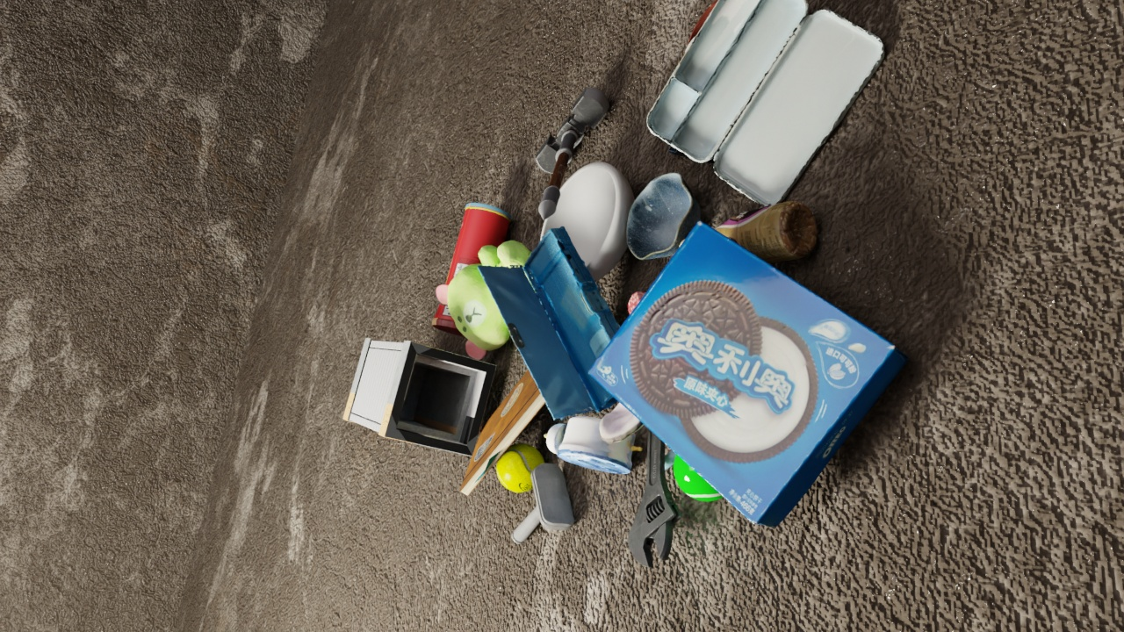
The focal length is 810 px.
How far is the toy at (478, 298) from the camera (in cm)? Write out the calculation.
Opposite edges: (484, 245), (484, 351)
Physical size ≈ 16.3 cm
Size in the image = 351 - 245 = 106 px
Depth = focal length · physical size / size in the image = 810 · 16.3 / 106 = 124.6 cm
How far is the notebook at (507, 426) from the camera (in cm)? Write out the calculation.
Opposite edges: (540, 391), (460, 489)
Physical size ≈ 17.6 cm
Size in the image = √((540 - 460)² + (489 - 391)²) = 127 px
Depth = focal length · physical size / size in the image = 810 · 17.6 / 127 = 112.3 cm
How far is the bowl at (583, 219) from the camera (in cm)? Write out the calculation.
Opposite edges: (601, 162), (542, 239)
Physical size ≈ 13.3 cm
Size in the image = √((601 - 542)² + (239 - 162)²) = 97 px
Depth = focal length · physical size / size in the image = 810 · 13.3 / 97 = 111.1 cm
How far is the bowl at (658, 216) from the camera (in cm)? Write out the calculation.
Opposite edges: (664, 174), (664, 258)
Physical size ≈ 10.3 cm
Size in the image = 258 - 174 = 84 px
Depth = focal length · physical size / size in the image = 810 · 10.3 / 84 = 99.3 cm
